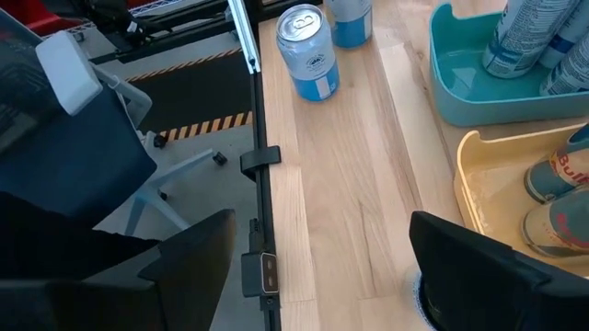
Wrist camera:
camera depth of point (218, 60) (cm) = 166
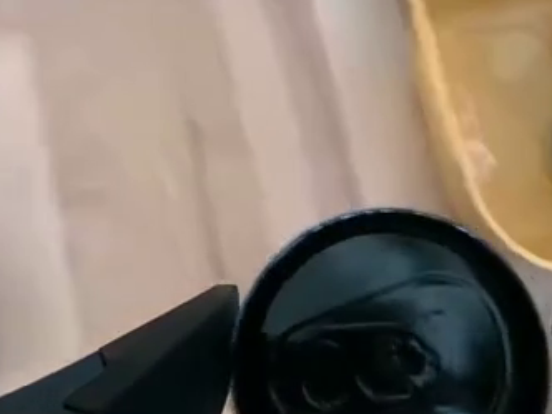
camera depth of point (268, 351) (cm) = 10
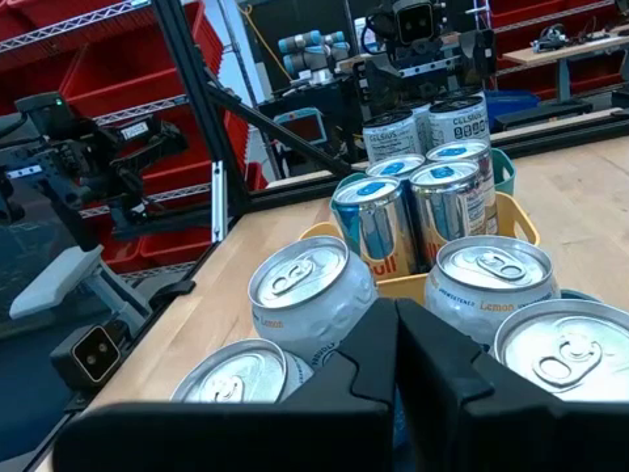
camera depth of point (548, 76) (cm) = 280
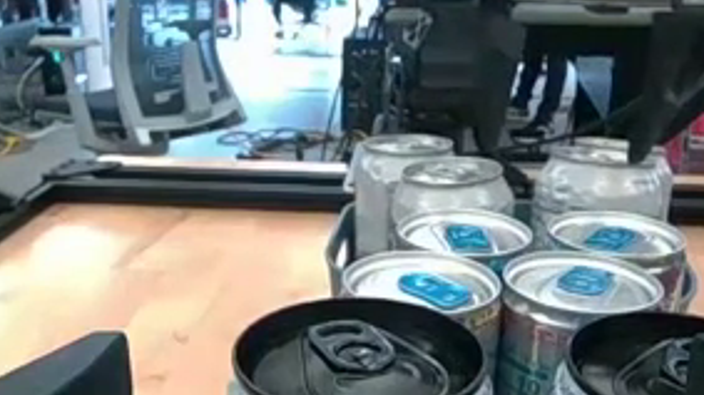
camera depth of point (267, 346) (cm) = 19
